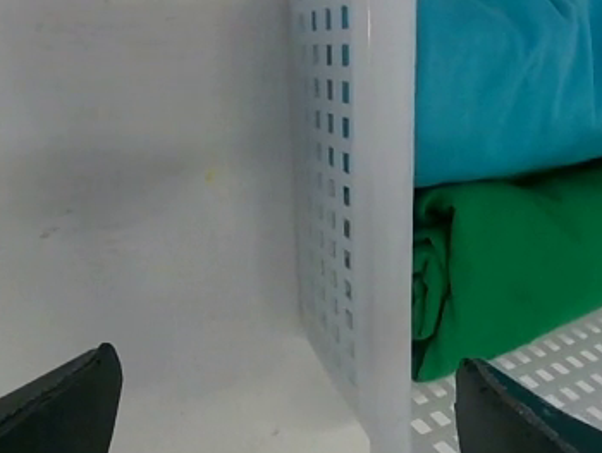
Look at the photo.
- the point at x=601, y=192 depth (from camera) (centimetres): 31
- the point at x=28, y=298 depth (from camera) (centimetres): 23
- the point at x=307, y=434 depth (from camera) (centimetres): 31
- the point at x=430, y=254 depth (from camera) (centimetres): 27
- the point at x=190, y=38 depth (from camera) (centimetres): 25
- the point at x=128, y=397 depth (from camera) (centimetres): 26
